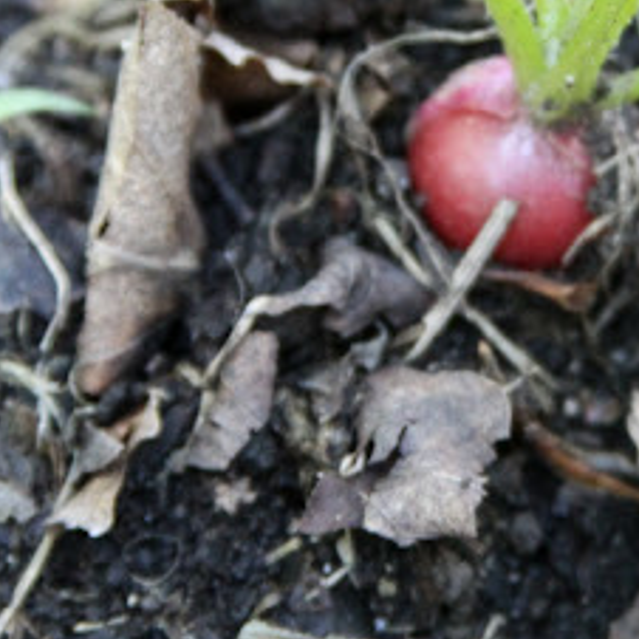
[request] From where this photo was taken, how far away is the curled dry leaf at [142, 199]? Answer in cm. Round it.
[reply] About 25 cm
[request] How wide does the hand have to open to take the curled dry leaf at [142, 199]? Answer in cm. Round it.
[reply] About 1 cm
